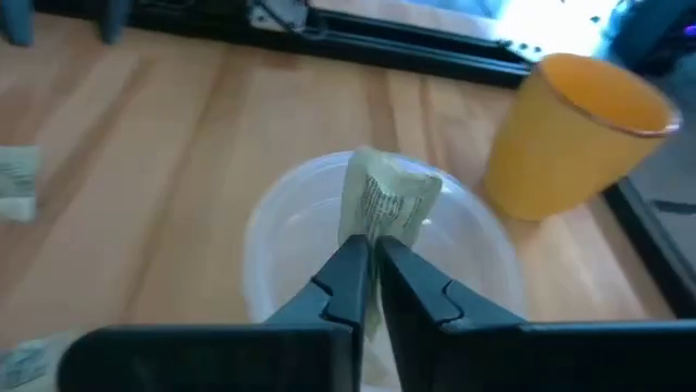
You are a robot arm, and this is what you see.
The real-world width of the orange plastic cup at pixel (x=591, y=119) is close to 83 millimeters.
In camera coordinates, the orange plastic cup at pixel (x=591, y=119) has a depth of 192 millimeters.
